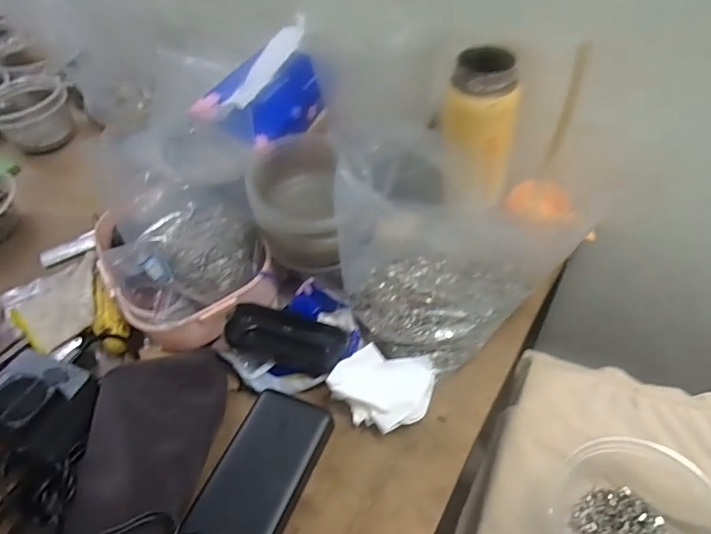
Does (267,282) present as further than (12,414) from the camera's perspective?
Yes

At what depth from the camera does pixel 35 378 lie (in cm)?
39.7

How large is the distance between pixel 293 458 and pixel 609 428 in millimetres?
299

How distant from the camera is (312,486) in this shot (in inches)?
15.53

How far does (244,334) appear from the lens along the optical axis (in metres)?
0.458

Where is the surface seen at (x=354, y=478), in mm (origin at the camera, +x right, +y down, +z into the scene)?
(0, 183, 394)

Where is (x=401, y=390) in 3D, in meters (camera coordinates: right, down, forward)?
(0.041, 0.109, 0.403)

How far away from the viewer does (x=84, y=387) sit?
0.415 m

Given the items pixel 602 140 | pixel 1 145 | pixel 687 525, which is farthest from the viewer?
pixel 1 145

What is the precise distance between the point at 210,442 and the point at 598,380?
38.2 cm

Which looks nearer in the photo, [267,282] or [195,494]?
[195,494]

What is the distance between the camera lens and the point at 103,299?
513 millimetres

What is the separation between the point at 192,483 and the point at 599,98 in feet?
1.718

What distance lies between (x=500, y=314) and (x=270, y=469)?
0.250 meters

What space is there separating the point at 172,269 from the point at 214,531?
0.236 m

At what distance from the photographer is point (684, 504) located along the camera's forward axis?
369 mm

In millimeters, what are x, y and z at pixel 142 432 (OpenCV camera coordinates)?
(-171, 136, 387)

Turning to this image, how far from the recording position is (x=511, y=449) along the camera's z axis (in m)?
0.425

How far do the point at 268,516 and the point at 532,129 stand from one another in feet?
1.472

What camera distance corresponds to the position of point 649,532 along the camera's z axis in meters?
0.359

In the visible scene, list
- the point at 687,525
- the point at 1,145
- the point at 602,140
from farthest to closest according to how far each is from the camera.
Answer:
the point at 1,145 > the point at 602,140 > the point at 687,525

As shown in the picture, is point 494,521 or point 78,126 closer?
point 494,521

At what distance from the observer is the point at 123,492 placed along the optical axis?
0.357 metres
